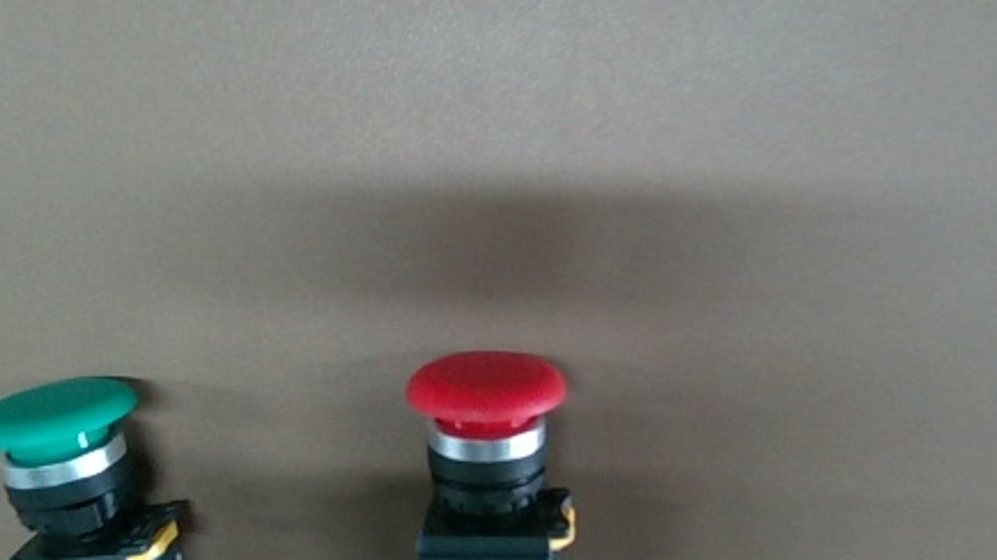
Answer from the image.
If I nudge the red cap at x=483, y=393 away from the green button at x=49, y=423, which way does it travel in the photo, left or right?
right
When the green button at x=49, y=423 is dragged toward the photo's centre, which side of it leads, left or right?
right
